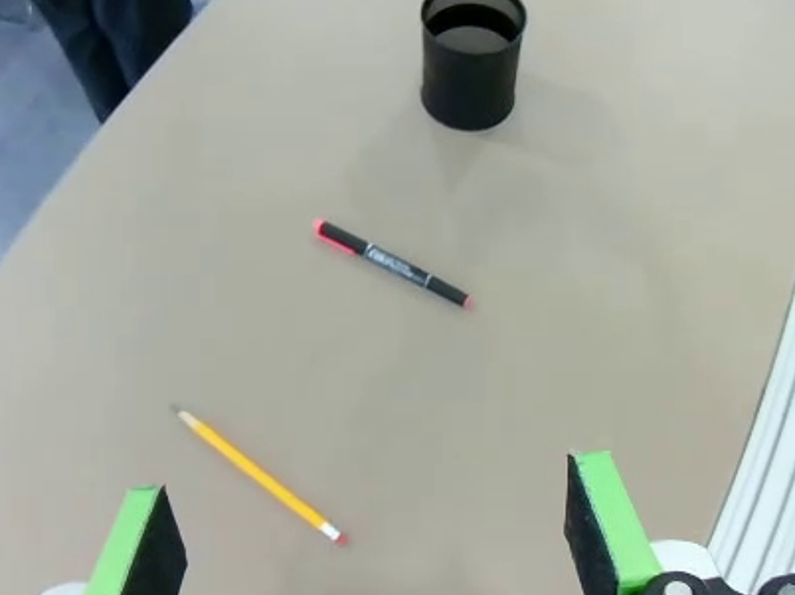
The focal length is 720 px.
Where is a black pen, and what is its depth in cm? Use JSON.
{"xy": [325, 230], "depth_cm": 55.9}
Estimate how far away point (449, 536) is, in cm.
46.7
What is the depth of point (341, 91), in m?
0.622
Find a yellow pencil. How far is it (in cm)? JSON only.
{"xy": [202, 427], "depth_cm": 50.6}
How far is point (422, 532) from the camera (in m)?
0.470
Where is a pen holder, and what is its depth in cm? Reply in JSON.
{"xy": [469, 16], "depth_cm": 56.5}
